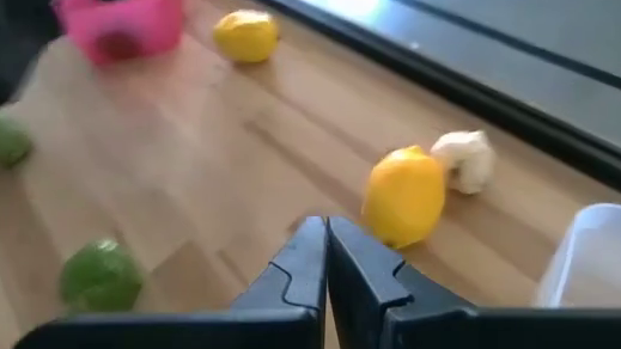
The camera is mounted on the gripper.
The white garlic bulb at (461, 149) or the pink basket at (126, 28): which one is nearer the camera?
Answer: the white garlic bulb
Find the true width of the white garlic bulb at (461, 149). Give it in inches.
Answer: 1.3 inches
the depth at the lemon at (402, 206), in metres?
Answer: 0.237 metres
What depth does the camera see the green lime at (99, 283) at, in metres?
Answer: 0.232 metres
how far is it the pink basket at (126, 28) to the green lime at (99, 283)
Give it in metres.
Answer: 0.291 metres
